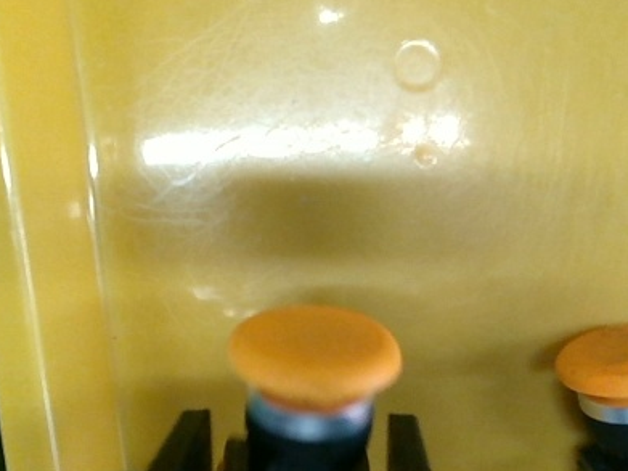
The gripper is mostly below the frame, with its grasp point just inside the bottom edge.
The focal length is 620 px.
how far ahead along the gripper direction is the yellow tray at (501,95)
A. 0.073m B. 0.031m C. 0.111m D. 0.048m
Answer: D
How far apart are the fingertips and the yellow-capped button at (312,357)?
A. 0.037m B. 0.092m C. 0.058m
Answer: A
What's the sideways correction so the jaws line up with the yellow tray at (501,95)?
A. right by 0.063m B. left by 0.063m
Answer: A
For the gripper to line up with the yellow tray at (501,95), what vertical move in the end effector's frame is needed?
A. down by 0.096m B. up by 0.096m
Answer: B
